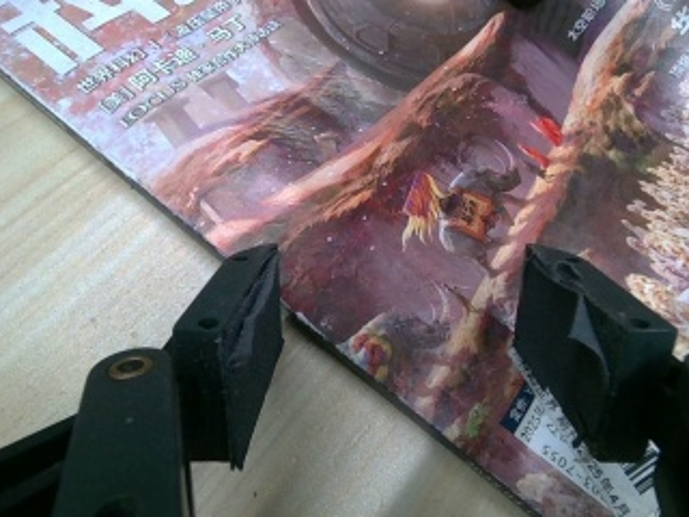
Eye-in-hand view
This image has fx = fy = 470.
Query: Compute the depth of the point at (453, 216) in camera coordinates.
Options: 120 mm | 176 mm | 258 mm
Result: 120 mm
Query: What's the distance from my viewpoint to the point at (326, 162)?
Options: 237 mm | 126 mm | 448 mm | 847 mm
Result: 126 mm
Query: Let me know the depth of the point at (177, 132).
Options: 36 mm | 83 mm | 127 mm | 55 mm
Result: 127 mm
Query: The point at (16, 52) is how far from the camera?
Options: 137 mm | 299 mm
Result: 137 mm
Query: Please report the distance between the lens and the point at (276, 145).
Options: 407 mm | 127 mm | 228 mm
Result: 127 mm
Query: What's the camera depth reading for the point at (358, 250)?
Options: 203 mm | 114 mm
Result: 114 mm
